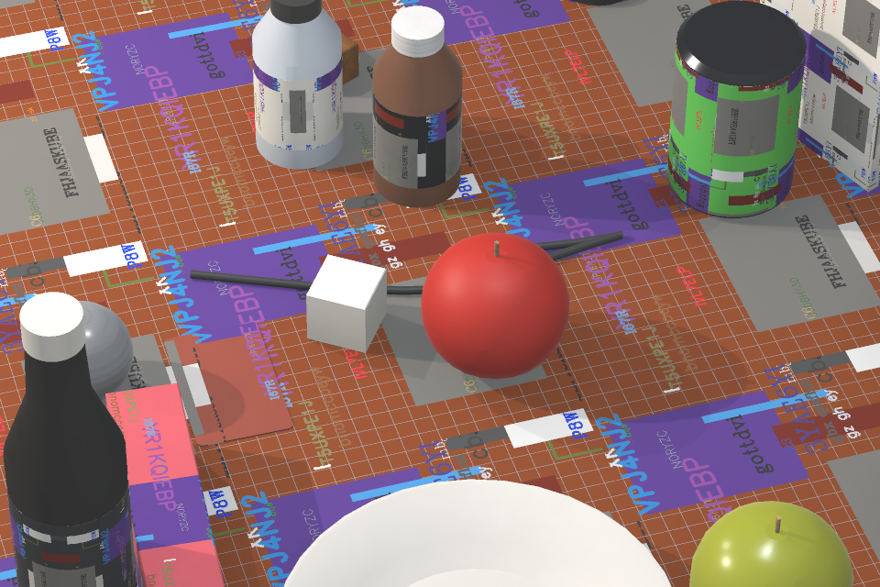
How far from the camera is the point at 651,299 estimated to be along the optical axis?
2.002 metres

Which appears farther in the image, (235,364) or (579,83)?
(579,83)

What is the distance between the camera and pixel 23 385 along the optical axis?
194.9 cm

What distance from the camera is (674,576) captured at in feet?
6.076

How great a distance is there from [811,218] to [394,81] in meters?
0.260

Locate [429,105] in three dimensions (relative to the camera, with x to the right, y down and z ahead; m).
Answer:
(-0.006, -0.107, 2.002)

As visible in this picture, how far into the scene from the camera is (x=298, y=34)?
6.623 ft

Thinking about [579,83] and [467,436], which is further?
[579,83]

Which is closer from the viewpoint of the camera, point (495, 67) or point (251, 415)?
point (251, 415)

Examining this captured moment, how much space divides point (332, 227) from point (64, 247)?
0.155 m

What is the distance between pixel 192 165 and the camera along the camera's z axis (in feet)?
6.826

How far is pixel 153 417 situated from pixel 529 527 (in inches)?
8.18

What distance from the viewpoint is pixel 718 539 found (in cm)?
178.0

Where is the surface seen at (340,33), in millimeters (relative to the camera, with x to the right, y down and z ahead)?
(-58, -151, 2043)

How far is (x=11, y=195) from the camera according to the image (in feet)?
6.760

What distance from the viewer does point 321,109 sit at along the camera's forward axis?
205.2cm

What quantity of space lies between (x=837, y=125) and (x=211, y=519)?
45.6 centimetres

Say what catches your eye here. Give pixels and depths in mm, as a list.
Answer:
- cube [346,304]: 1947 mm
